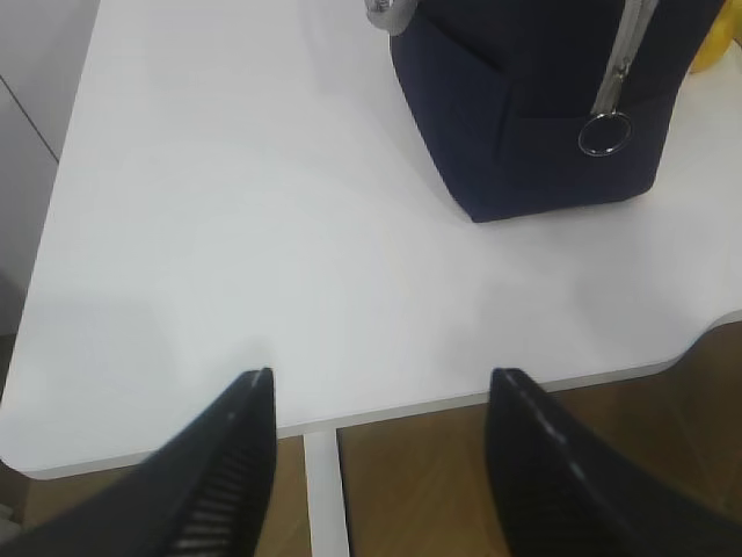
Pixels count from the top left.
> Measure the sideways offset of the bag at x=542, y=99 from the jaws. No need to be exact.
From here, 11 centimetres to the right.
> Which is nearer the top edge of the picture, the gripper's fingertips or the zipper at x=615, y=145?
The zipper at x=615, y=145 is nearer the top of the picture than the gripper's fingertips.
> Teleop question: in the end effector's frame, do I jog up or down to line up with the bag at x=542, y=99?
For pointing at the bag at x=542, y=99, the required vertical shift in the tool frame is up.
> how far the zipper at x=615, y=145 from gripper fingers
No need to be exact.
Estimated at 36 centimetres.
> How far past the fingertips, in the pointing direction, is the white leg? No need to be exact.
28 centimetres ahead.
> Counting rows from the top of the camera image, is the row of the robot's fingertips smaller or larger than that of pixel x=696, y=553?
The row number is smaller for the robot's fingertips.
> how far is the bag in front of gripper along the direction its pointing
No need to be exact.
About 28 centimetres.
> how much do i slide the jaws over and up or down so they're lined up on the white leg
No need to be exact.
Slide 4 centimetres to the left and 33 centimetres down.
